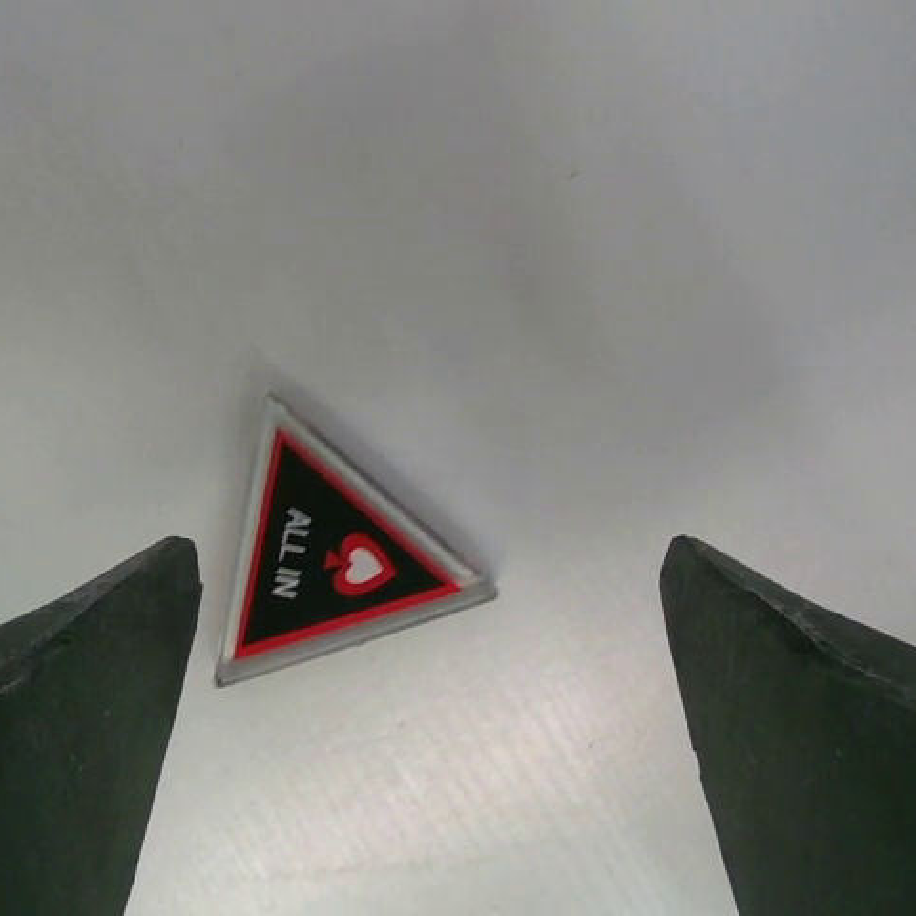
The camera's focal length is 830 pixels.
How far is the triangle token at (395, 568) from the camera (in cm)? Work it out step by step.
Physical span ≈ 6.0 cm
Endpoints: (243, 540), (492, 586)
Span in the image = √((492 - 243)² + (586 - 540)²) = 253 px
Distance = focal length × physical span / span in the image = 830 × 6.0 / 253 = 19.7 cm
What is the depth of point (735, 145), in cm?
18.5
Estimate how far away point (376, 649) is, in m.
0.20
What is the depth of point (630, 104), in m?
0.18
